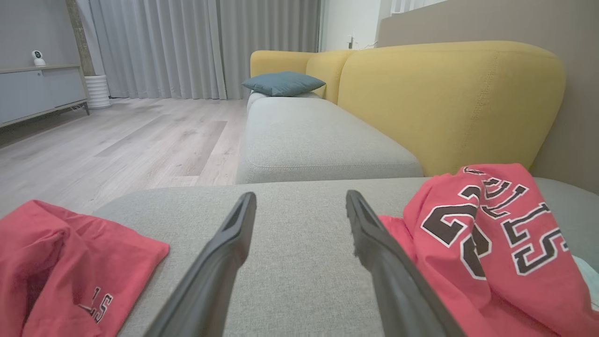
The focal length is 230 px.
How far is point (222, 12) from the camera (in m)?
3.06
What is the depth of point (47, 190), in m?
1.05
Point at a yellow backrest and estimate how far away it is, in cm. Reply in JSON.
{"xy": [460, 98], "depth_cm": 61.2}
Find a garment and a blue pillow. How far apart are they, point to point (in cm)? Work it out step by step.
Garment: at (504, 259), depth: about 22.6 cm
Blue pillow: at (288, 83), depth: about 163.9 cm
Gap in the image plane: about 82.2 cm
Depth gap = 163.9 - 22.6 = 141.3 cm
Distance = sqrt(gap in the image plane^2 + depth gap^2) = sqrt(82.2^2 + 141.3^2) = 163.5 cm
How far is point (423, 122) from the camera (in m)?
0.75
